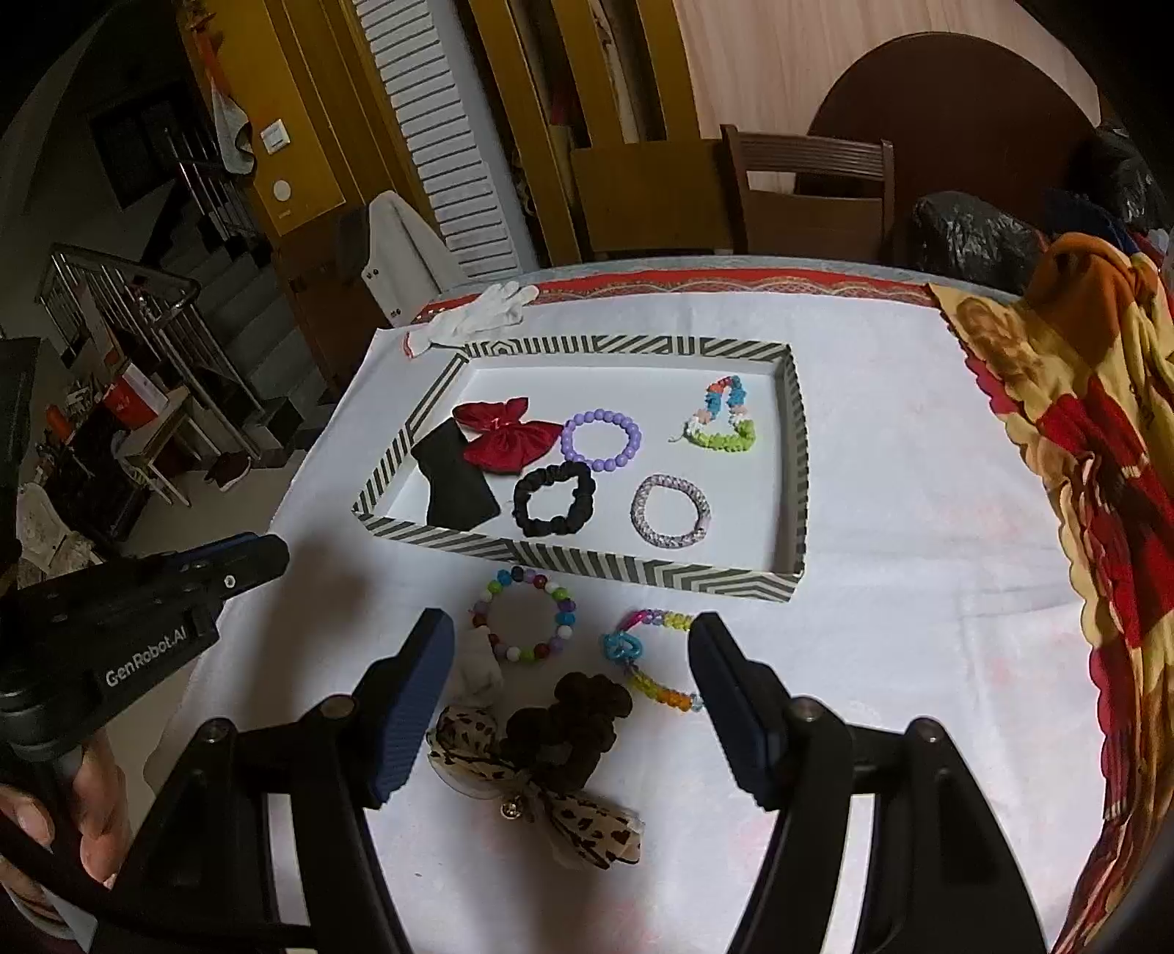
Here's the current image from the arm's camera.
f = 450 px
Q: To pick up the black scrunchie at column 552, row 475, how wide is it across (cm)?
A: Around 5.8 centimeters, I'd say.
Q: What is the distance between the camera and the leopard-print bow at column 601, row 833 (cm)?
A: I'd say 16.7 centimeters.
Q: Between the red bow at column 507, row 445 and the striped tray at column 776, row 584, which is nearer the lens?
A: Going with the striped tray.
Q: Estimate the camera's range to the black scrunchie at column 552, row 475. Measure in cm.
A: Its depth is about 34.0 centimeters.
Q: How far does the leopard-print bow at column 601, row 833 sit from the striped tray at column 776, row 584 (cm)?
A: It's about 16.1 centimeters.
